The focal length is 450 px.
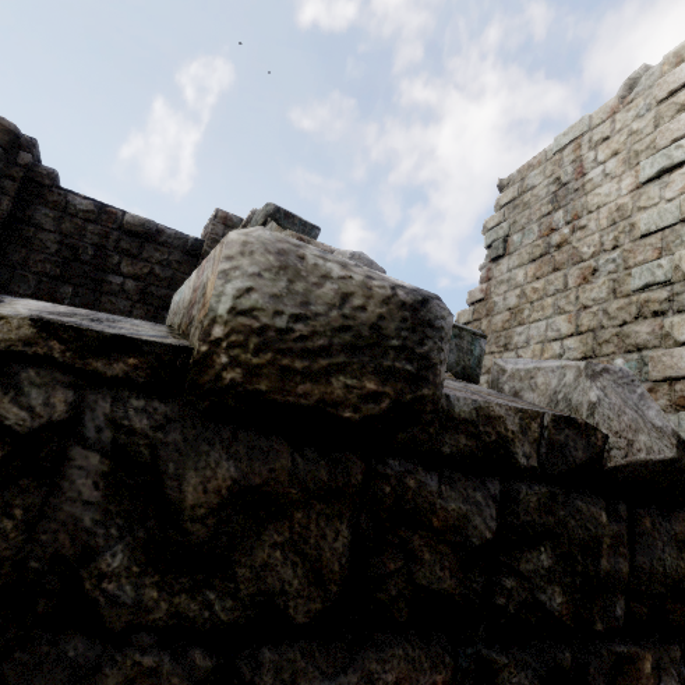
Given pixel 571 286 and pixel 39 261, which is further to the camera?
pixel 39 261

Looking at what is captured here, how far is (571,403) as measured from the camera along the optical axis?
1.76 m

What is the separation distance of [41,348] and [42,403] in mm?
107

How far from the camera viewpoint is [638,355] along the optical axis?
611cm

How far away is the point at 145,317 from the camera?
966cm

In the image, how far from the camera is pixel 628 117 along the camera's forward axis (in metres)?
7.45

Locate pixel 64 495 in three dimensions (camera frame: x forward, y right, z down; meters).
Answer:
(0.81, -0.53, 0.29)

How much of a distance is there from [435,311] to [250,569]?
2.56 feet

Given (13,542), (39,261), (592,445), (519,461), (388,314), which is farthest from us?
(39,261)

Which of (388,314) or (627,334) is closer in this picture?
(388,314)

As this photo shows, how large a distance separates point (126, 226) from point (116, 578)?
33.6 ft

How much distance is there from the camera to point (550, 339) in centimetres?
762

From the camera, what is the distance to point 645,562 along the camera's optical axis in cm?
165

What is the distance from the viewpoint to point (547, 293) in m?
7.99

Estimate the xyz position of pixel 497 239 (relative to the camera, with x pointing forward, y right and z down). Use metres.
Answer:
(9.75, 3.25, -2.16)

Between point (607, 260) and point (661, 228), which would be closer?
point (661, 228)

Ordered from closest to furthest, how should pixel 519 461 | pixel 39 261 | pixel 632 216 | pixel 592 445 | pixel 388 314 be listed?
pixel 388 314 → pixel 519 461 → pixel 592 445 → pixel 632 216 → pixel 39 261

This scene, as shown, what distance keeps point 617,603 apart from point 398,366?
1241 millimetres

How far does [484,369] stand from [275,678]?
28.1ft

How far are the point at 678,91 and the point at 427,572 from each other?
825 cm

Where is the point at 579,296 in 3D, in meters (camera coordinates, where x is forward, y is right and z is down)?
(7.31, 3.73, -0.71)

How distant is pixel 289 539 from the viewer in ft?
3.32

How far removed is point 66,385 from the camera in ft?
2.75
